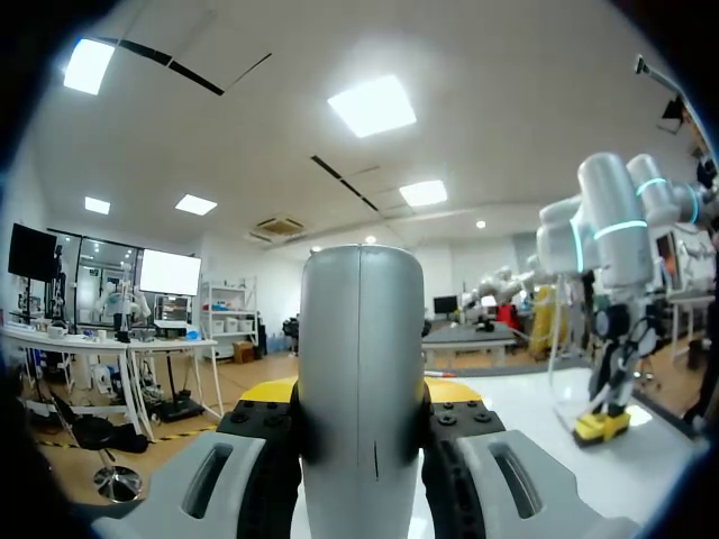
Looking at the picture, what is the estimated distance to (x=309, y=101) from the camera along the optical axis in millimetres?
1566

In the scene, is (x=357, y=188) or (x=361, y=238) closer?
(x=357, y=188)

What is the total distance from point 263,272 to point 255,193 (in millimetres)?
2550

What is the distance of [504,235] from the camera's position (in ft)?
14.62

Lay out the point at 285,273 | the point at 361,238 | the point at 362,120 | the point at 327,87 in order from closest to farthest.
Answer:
the point at 327,87 → the point at 362,120 → the point at 361,238 → the point at 285,273

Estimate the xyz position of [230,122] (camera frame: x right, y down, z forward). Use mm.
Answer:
(-1252, -1449, 1607)

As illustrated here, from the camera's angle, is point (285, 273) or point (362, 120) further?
point (285, 273)

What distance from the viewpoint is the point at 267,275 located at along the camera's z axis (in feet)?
17.12

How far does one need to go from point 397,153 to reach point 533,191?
92.95 inches

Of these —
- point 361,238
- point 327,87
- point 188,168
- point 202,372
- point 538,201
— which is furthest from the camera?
point 361,238

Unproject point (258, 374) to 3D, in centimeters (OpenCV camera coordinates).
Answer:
(-163.5, 148.8, 319.8)

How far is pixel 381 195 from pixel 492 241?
9.063 ft

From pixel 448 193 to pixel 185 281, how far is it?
11.586 ft

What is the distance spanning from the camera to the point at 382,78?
1.31 metres

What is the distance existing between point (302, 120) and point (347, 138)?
1.675ft

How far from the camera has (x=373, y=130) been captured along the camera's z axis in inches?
74.34

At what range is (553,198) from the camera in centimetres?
296.3

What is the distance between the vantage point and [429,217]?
12.957 feet

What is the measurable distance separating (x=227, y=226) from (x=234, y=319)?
1823 millimetres

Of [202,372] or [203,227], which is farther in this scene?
[203,227]

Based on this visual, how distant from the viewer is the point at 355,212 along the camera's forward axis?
3915mm

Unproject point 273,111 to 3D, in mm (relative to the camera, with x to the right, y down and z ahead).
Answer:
(-806, -1466, 1606)

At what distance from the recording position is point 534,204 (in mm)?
3322
